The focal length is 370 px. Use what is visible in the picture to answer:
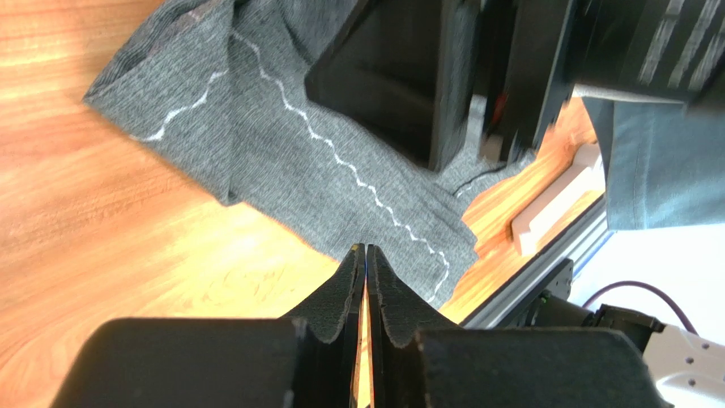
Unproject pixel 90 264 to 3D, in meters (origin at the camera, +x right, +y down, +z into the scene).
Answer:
(-0.120, 0.024, 0.157)

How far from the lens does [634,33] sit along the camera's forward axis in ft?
0.285

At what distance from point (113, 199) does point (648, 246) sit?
0.802 meters

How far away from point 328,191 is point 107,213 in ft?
0.375

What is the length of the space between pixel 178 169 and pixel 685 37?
184 millimetres

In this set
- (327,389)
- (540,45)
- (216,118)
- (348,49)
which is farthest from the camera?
(216,118)

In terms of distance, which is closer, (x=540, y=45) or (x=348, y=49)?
(x=540, y=45)

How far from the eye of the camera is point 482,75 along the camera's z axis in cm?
11.9

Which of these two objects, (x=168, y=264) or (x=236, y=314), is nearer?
(x=168, y=264)

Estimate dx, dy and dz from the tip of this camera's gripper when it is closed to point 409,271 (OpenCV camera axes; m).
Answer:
(0.034, 0.032, 0.141)

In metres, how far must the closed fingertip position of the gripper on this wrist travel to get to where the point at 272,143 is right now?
0.088

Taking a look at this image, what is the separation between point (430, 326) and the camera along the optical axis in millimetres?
74

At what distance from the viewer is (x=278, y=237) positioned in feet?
0.703

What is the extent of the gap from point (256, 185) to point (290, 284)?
0.223 ft

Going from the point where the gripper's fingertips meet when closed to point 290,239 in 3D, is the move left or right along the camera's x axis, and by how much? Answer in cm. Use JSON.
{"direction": "left", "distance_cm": 4.5}

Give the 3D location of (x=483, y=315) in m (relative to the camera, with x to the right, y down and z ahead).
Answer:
(0.128, 0.119, 0.406)

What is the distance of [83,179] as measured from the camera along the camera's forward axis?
148 mm

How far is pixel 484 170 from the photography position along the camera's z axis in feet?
1.082

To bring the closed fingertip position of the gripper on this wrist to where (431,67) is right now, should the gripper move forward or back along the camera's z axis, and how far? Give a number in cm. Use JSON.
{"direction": "back", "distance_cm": 3.1}

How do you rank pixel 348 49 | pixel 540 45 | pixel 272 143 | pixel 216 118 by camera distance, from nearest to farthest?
pixel 540 45 < pixel 348 49 < pixel 216 118 < pixel 272 143

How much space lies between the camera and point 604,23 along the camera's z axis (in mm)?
90

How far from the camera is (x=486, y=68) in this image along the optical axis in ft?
0.385

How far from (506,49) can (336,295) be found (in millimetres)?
88

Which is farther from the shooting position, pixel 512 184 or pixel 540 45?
pixel 512 184

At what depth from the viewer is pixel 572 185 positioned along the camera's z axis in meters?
0.430

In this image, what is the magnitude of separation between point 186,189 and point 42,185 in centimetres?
5.2

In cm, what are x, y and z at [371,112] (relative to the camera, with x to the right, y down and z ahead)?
(0.2, -3.7, 14.5)
